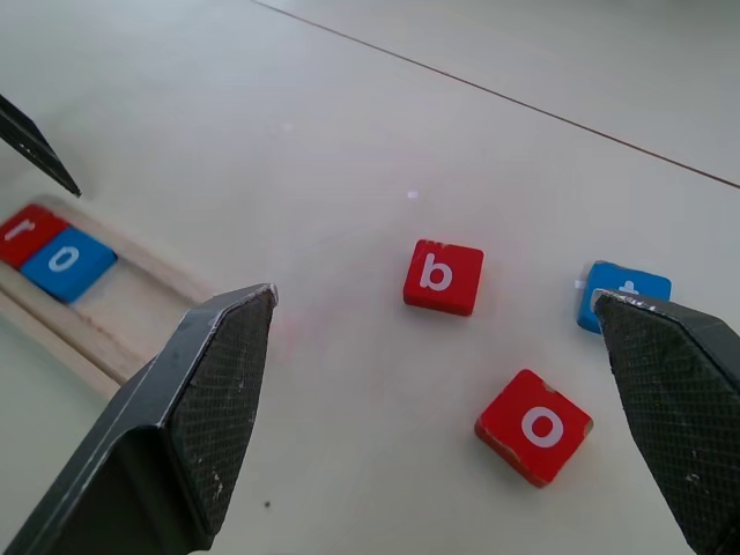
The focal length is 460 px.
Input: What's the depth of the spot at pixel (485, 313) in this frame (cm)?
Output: 19.6 cm
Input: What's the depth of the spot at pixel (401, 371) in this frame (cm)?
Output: 18.5 cm
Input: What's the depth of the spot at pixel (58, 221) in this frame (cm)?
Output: 23.5 cm
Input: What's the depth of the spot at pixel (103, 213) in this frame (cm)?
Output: 24.5 cm
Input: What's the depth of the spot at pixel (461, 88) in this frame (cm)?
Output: 28.6 cm
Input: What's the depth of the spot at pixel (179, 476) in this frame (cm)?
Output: 6.1 cm
